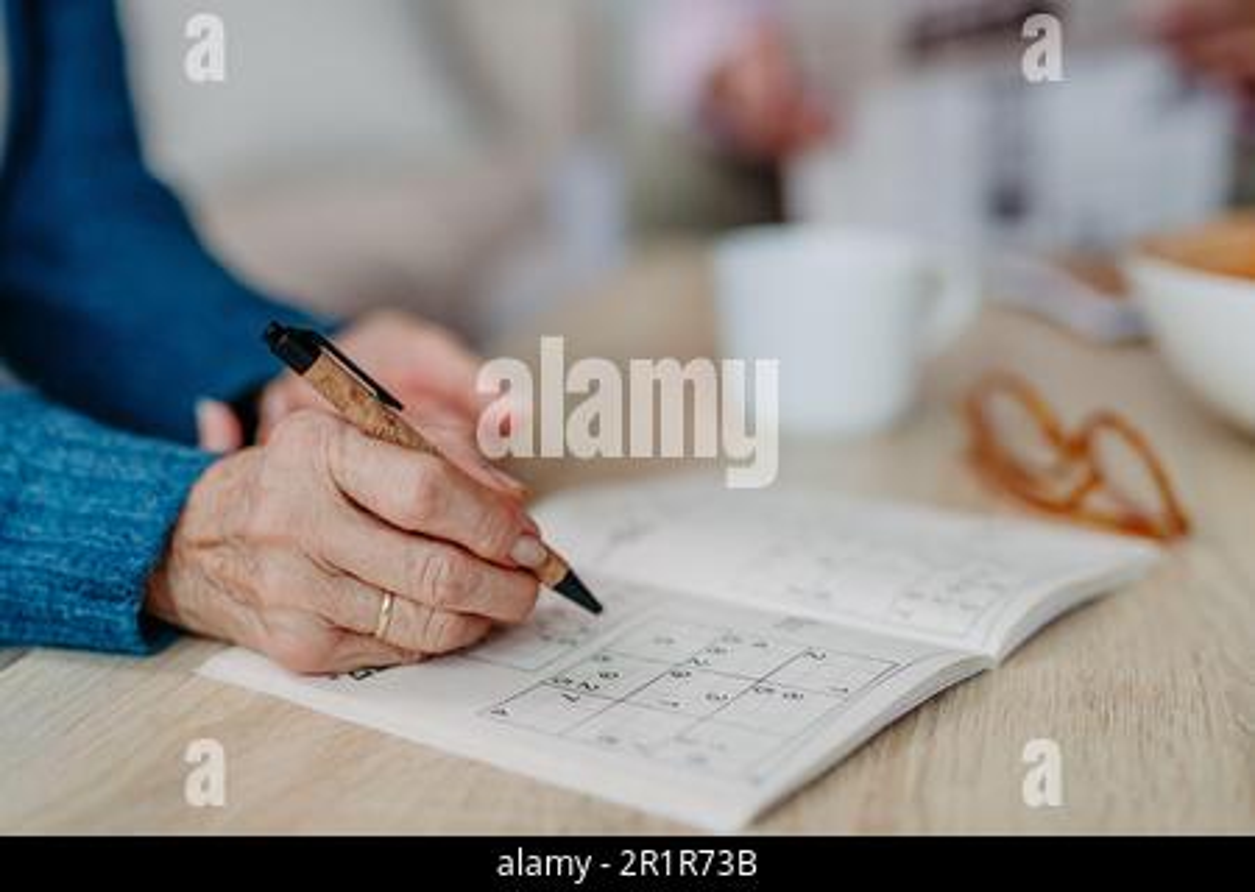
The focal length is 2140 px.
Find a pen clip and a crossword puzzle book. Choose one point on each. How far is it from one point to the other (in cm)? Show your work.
Pen clip: at (355, 372), depth ≈ 62.7 cm
Crossword puzzle book: at (729, 639), depth ≈ 65.6 cm
Difference in the image plane ≈ 13.7 cm
Depth difference = 65.6 - 62.7 = 2.9 cm
Total distance = √(difference in the image plane² + depth difference²) = √(13.7² + 2.9²) = 14.0 cm
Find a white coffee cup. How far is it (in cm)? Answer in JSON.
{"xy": [840, 319], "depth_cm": 88.2}
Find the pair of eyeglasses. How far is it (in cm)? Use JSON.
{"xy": [1072, 461], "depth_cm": 82.8}
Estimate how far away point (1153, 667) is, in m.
0.644
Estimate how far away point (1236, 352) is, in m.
0.790
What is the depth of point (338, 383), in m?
0.625
